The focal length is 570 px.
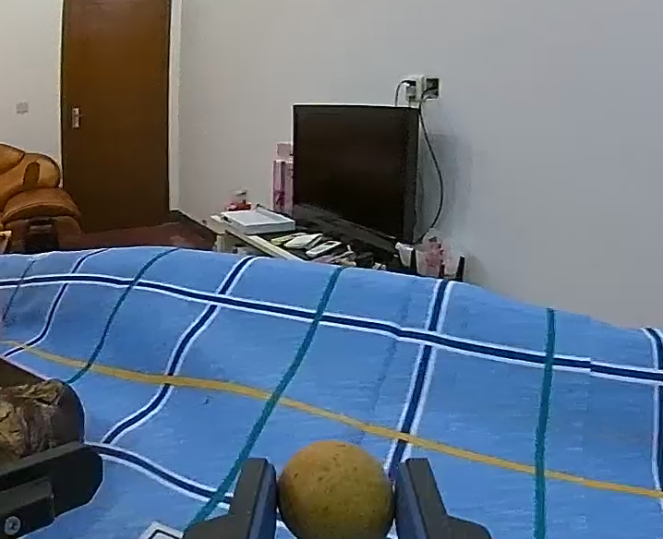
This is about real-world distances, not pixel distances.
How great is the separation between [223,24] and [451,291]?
347.0 centimetres

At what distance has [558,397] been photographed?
31.4 cm

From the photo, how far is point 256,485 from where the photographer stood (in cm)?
10.6

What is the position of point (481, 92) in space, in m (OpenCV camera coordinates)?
(0.455, -0.548, 1.641)

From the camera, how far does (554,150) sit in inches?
56.37

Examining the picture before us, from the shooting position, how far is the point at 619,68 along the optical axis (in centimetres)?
122.2

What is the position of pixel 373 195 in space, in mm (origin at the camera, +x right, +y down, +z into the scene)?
(145, -258, 1951)

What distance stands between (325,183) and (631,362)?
1.94 metres

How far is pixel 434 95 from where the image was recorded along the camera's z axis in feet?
5.98

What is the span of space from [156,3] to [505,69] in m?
3.49

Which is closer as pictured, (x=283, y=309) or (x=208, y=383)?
(x=208, y=383)

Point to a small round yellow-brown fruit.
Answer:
(336,499)

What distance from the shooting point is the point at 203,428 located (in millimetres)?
308

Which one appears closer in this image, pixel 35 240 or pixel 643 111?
pixel 643 111

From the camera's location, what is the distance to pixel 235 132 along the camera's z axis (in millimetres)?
3316

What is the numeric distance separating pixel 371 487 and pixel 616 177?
54.46 inches

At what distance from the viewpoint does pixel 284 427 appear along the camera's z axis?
0.30 m

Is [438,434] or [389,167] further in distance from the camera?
[389,167]
